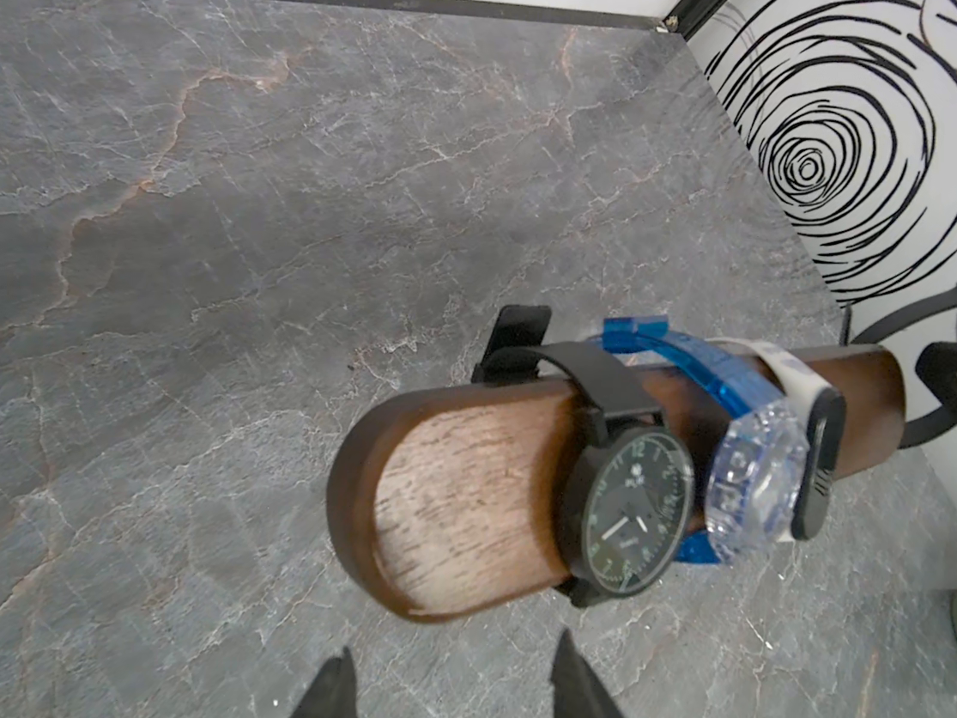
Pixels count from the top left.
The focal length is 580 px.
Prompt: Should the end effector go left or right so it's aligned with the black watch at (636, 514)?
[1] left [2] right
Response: 2

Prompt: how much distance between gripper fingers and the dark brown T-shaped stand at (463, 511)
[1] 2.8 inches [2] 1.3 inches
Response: 2

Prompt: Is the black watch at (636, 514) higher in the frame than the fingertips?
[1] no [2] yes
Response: 2

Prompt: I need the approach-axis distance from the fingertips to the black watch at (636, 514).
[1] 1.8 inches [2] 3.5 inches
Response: 1

